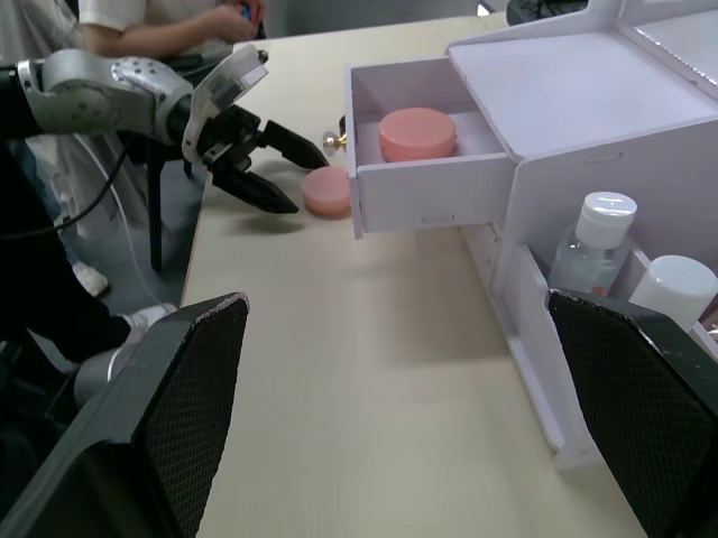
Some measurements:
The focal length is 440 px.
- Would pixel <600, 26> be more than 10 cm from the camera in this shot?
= Yes.
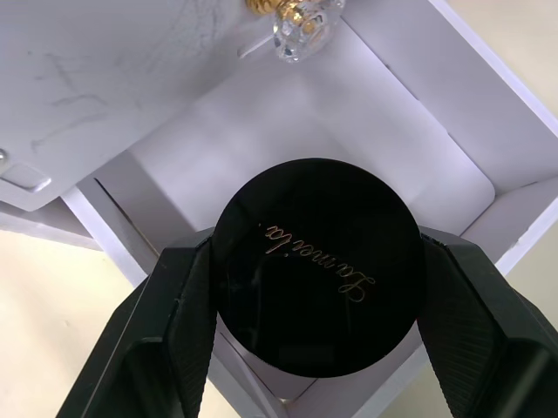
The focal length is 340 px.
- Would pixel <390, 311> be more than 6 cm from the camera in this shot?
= Yes.
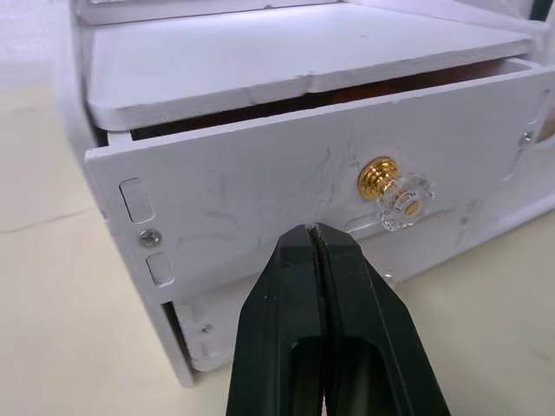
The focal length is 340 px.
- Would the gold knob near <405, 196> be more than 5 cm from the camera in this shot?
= Yes.
